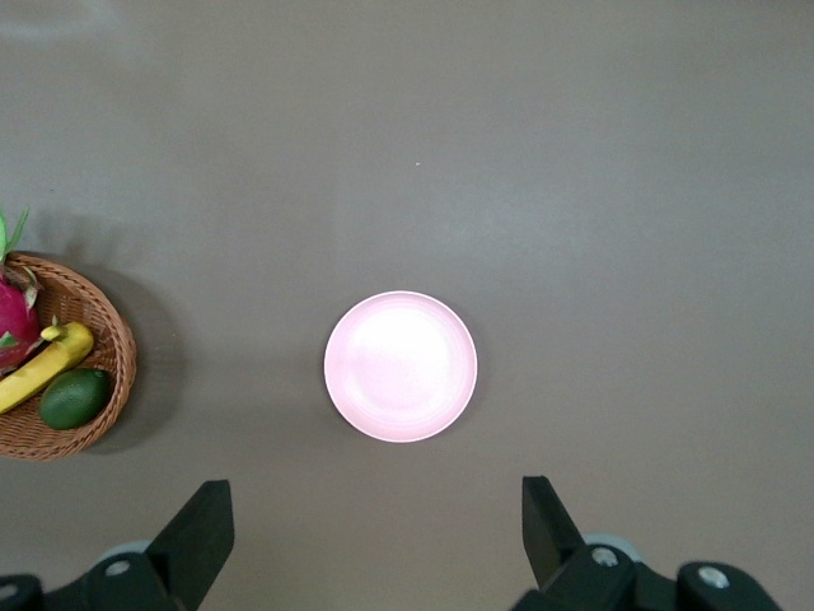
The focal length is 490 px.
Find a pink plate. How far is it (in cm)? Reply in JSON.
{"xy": [400, 353], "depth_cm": 65.1}
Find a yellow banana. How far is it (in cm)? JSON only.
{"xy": [71, 340], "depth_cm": 57.1}
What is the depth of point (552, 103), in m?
0.640
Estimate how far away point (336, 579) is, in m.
0.675
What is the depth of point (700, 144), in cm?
64.4
